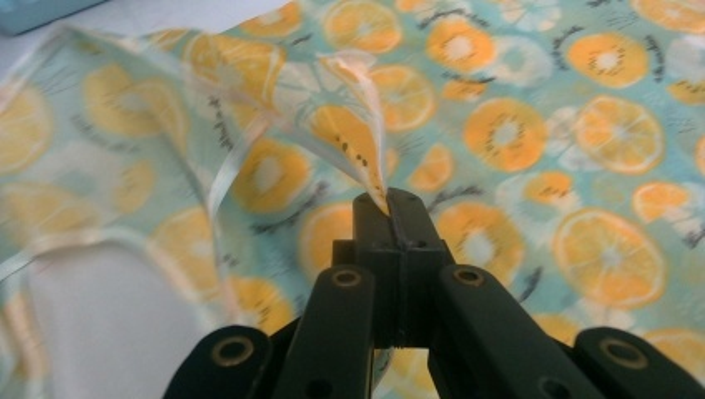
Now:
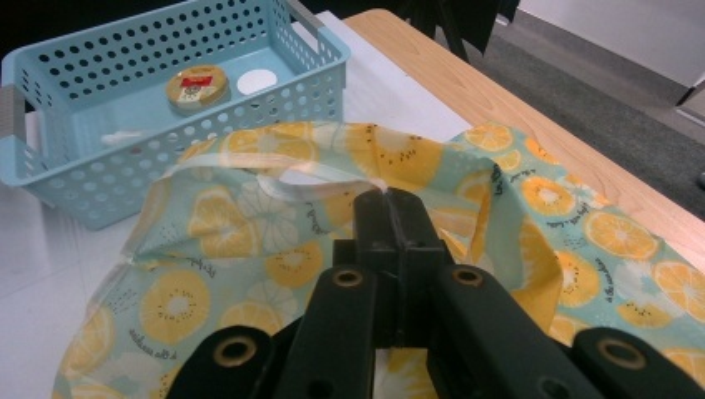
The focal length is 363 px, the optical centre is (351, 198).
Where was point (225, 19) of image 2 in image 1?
out of view
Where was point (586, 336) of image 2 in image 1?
on the gripper
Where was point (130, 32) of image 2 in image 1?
out of view
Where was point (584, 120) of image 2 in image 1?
out of view
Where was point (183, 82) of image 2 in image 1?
out of view
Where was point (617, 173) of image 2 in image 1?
out of view
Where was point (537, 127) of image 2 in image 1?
out of view
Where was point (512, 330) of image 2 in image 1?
on the gripper
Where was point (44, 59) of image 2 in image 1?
out of view
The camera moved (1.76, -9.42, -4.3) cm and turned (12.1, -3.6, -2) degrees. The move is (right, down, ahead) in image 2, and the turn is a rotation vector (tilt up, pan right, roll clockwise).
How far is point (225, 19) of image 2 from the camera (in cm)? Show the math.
Same point in image 1: out of view, so can't triangulate
Estimated depth: about 44.7 cm
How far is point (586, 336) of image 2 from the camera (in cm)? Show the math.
Same point in image 1: it moves with the camera, so can't triangulate
Estimated depth: about 5.9 cm
